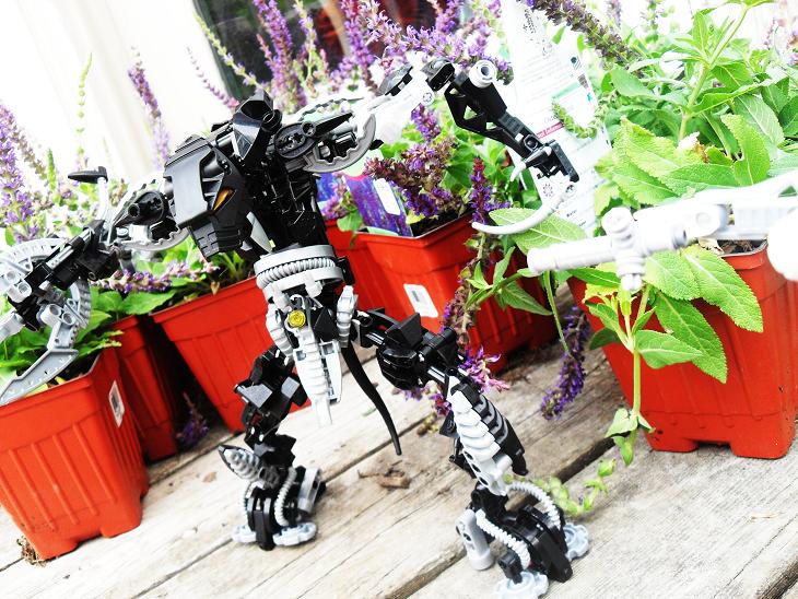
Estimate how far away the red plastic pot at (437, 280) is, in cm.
64.7
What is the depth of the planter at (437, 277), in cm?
64.7
